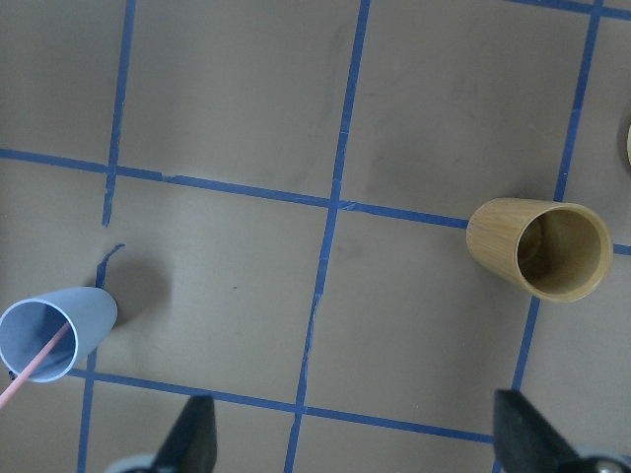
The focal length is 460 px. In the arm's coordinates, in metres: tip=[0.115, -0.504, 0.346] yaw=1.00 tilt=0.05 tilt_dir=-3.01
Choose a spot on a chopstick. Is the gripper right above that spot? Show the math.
Chopstick: at (35, 367)
Going straight down, the gripper lands at: (339, 271)
Error right in the image ≈ -0.286 m
Error up in the image ≈ -0.073 m
Image right, in the arm's axes = (cos(yaw), sin(yaw)) = (cos(1.00), sin(1.00)) = (0.540, 0.841)
Image up, in the arm's axes = (-sin(yaw), cos(yaw)) = (-0.841, 0.540)
Move = error right · image right + error up · image up = -0.286 · (0.540, 0.841) + (-0.073) · (-0.841, 0.540) = (-0.093, -0.280) m
New position = tip + move = (0.115, -0.504) + (-0.093, -0.280) = (0.022, -0.784) m
Distance to move = √((-0.093)² + (-0.280)²) = 0.295 m
Lined up (within 0.02 m)? 0.295 ≥ 0.02, so no
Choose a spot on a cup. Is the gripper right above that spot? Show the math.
Cup: at (55, 329)
Going straight down, the gripper lands at: (339, 271)
Error right in the image ≈ -0.307 m
Error up in the image ≈ -0.055 m
Image right, in the arm's axes = (cos(yaw), sin(yaw)) = (cos(1.00), sin(1.00)) = (0.540, 0.841)
Image up, in the arm's axes = (-sin(yaw), cos(yaw)) = (-0.841, 0.540)
Move = error right · image right + error up · image up = -0.307 · (0.540, 0.841) + (-0.055) · (-0.841, 0.540) = (-0.120, -0.288) m
New position = tip + move = (0.115, -0.504) + (-0.120, -0.288) = (-0.005, -0.792) m
Distance to move = √((-0.120)² + (-0.288)²) = 0.312 m
Lined up (within 0.02 m)? 0.312 ≥ 0.02, so no
